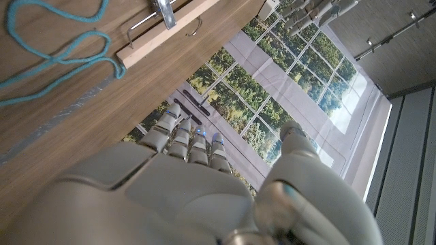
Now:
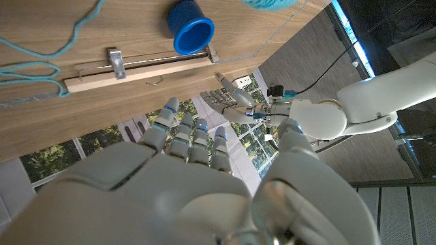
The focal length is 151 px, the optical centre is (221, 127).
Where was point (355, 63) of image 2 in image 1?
out of view
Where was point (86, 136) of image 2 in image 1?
[145, 120]
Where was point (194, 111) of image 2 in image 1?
[231, 59]
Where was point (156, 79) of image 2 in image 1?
[194, 26]
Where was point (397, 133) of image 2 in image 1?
out of view
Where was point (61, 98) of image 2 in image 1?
[119, 80]
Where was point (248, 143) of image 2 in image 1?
[298, 75]
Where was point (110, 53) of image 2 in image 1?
out of view
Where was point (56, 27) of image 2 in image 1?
out of view
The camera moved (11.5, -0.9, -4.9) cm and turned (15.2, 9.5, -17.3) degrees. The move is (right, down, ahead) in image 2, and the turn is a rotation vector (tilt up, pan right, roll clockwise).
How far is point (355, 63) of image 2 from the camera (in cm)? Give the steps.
In image 1: out of view, so can't triangulate
Estimated depth ≈ 149.5 cm
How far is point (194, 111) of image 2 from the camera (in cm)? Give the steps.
In image 1: (231, 59)
Lens distortion: small, but non-square pixels can throw off triangulation
Estimated depth ≈ 74.8 cm
